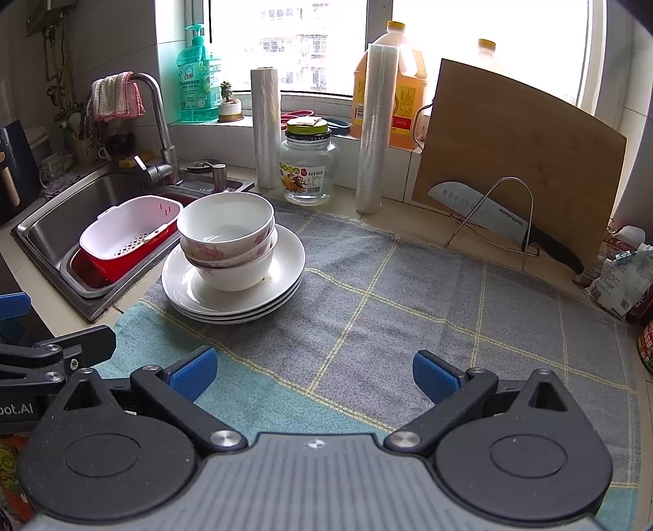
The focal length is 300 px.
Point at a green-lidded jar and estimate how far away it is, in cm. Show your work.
Position in the image: (309, 159)
Edge pixels: (278, 160), (339, 160)
Apparent size = 339 − 278 = 61 px
True size ≈ 10.8 cm
Depth = focal length × true size / apparent size = 300 × 10.8 / 61 = 53.1 cm
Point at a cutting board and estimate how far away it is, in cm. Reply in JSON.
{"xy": [493, 126], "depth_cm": 36.7}
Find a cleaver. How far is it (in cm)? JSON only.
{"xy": [454, 194], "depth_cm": 42.9}
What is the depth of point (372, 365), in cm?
31.2
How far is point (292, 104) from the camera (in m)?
0.654
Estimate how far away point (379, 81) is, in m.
0.379
